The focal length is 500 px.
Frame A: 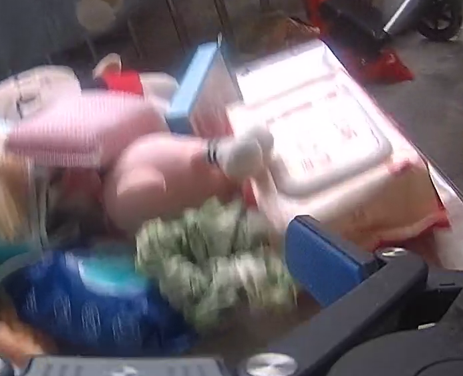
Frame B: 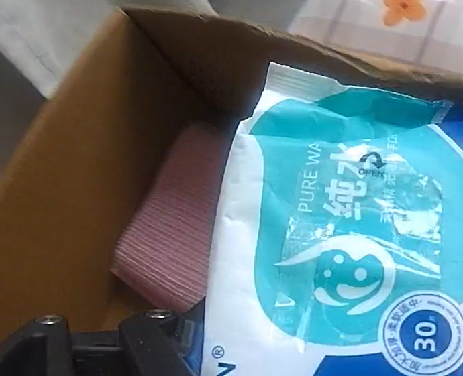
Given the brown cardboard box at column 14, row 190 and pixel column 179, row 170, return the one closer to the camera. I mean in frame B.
brown cardboard box at column 14, row 190
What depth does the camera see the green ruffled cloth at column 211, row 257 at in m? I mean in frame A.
0.265
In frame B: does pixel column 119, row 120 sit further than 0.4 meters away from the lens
no
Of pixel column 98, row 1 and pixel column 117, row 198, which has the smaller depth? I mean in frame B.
pixel column 117, row 198
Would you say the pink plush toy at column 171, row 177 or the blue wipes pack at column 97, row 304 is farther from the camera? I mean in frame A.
pink plush toy
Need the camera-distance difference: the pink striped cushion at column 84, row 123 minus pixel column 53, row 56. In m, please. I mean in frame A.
-1.162
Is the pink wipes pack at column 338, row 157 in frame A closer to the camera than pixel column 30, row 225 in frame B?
no
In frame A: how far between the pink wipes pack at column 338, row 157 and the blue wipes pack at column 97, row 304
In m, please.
0.172
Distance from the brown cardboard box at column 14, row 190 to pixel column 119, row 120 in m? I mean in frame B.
0.077
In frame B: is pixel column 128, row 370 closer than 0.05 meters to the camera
no
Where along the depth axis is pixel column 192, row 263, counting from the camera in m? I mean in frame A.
0.263
